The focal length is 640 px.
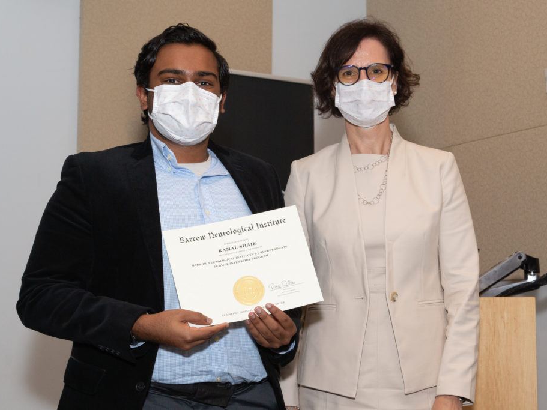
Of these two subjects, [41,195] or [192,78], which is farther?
[41,195]

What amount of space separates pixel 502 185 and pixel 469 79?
0.69m

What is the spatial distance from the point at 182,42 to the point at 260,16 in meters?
2.30

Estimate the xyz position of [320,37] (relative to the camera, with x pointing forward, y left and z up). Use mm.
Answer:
(4409, -324, 1161)

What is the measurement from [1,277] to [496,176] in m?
2.67

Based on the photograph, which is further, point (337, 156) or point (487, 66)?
point (487, 66)

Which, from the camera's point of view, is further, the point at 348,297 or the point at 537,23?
the point at 537,23

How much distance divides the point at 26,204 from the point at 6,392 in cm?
98

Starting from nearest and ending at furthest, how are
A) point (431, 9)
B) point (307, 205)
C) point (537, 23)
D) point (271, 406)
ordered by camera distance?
point (271, 406)
point (307, 205)
point (537, 23)
point (431, 9)

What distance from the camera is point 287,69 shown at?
14.0 ft

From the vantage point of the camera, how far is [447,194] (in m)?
1.96

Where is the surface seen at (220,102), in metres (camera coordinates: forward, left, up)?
(1.99, 0.17, 0.32)

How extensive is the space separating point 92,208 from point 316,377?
826 millimetres

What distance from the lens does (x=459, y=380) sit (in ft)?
5.80

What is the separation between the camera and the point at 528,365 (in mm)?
2184

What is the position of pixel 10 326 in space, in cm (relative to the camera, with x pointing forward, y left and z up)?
(329, 137, -63)

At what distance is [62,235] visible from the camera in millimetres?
1599

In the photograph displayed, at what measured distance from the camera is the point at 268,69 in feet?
13.5

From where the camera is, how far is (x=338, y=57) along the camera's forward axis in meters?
2.14

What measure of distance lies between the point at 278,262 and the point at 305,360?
50 cm

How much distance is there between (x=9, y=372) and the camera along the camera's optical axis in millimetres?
3260

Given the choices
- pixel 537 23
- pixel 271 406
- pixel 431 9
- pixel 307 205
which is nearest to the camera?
pixel 271 406

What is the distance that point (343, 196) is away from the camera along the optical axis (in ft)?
6.61
